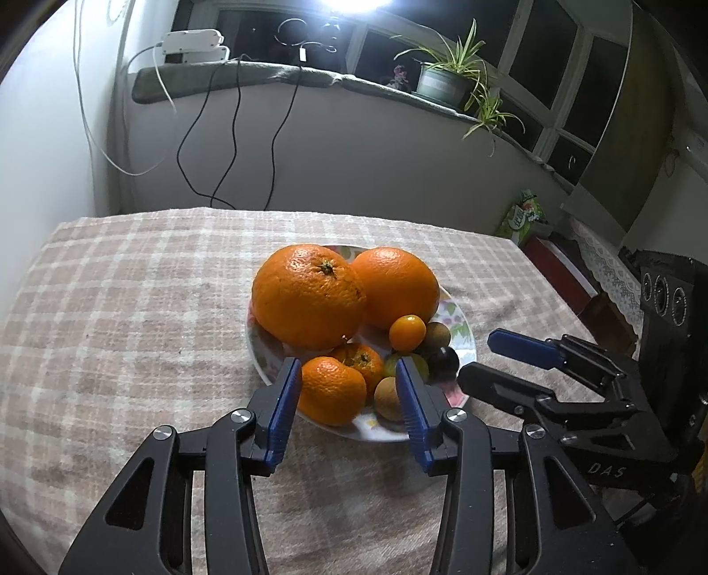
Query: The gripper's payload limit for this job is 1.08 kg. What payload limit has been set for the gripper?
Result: The gripper's payload limit is 1.08 kg.
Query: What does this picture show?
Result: Black robot grippers with blue fingertips are around a plate of assorted fruit on a checked tablecloth, with a windowsill behind.
Query: How far is the spot at (338,192) from where the picture was taken?
Result: About 0.63 metres
Query: What distance is the mandarin seen at (332,389) from the camera at?
Result: About 0.12 metres
Query: How much more distant from the viewpoint is the potted plant seen at (443,84) than the spot at (193,406)?
Result: About 0.37 metres
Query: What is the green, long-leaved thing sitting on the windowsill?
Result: A potted plant
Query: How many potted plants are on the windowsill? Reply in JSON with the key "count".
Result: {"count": 1}
Query: Which of these is closer to the viewer: the table seen at (133,310) or the spot at (453,423)?
Result: The spot at (453,423)
